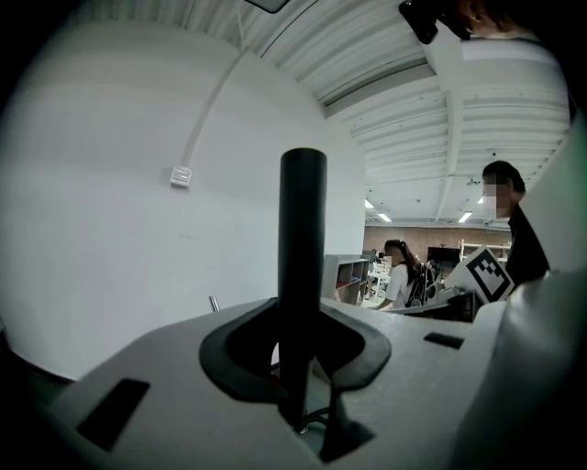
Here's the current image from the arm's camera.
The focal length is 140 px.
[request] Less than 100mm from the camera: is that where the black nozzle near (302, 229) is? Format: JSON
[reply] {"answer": true}
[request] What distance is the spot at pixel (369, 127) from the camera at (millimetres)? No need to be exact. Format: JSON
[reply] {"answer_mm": 1455}
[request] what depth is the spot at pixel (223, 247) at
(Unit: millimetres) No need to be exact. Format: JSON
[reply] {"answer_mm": 680}
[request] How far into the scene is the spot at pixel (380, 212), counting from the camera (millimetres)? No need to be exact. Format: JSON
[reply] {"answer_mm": 4365}
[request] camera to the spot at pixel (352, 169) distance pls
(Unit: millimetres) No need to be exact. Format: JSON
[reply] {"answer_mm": 1626}
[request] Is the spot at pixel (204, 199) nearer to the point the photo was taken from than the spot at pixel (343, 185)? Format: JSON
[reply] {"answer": true}
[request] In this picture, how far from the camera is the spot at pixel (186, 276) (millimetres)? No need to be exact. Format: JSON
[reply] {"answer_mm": 558}
